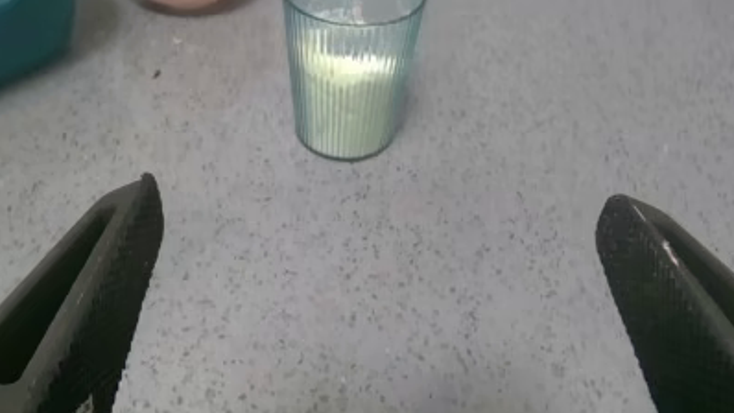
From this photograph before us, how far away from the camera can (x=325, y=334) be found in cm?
31.8

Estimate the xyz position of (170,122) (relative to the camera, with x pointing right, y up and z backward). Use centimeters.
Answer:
(-14.0, 6.0, -42.1)

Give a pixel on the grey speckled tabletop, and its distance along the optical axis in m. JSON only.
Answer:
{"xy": [519, 266], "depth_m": 0.360}

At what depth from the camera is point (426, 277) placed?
34.9cm

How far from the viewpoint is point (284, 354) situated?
1.013 feet

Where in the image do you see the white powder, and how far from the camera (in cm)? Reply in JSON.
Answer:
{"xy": [347, 87], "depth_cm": 36.0}

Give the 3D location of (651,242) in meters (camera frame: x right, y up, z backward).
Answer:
(0.047, -0.006, -0.101)

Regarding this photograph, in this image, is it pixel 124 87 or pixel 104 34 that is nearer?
pixel 124 87

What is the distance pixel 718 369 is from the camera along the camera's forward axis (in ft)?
0.27

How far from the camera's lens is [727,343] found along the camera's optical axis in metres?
0.08

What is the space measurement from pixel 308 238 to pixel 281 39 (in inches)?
8.27

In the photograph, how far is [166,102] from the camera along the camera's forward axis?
43.6 centimetres

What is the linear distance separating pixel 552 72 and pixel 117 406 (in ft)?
1.31

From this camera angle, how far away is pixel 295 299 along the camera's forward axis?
33.2cm

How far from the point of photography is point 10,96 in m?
0.43

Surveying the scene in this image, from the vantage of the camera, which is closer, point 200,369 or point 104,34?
point 200,369

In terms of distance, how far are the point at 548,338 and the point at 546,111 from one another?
0.20 metres

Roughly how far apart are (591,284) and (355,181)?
0.16 meters

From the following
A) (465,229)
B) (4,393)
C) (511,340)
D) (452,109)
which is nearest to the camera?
(4,393)
